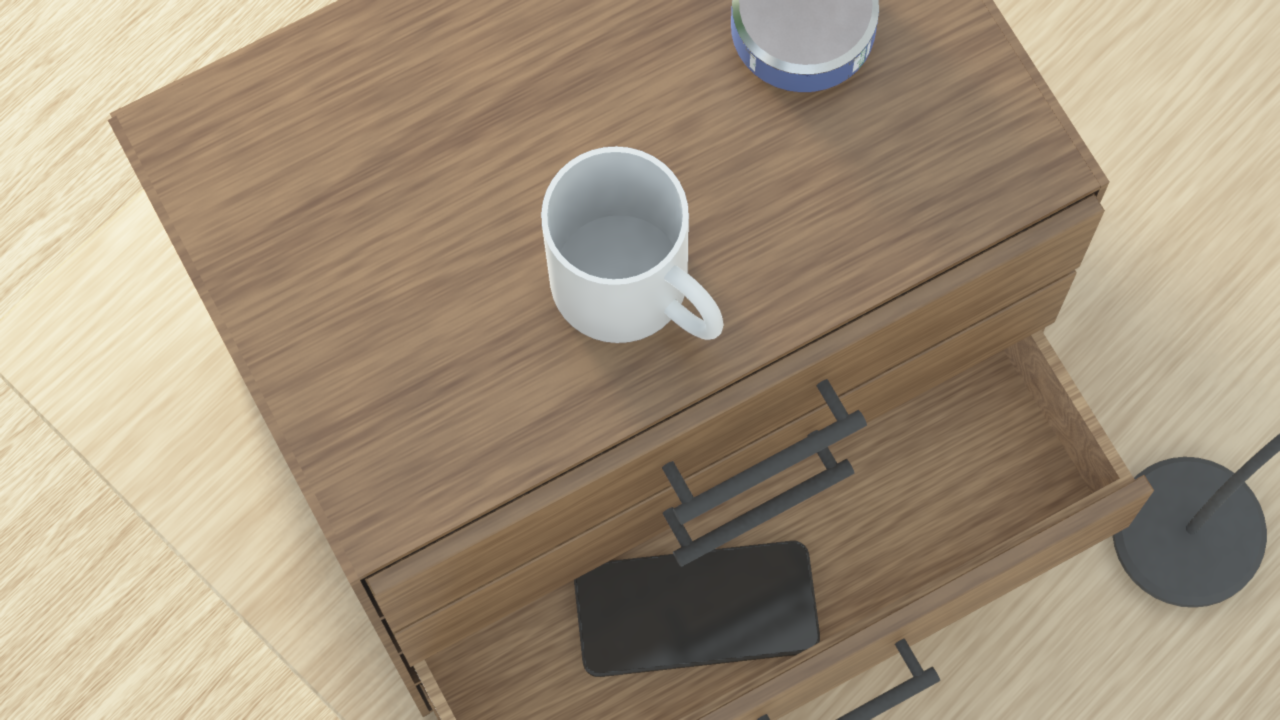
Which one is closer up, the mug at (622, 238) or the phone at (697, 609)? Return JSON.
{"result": "mug"}
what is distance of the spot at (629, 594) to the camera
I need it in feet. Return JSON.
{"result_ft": 6}
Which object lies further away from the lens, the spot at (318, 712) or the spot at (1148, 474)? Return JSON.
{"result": "spot at (318, 712)"}
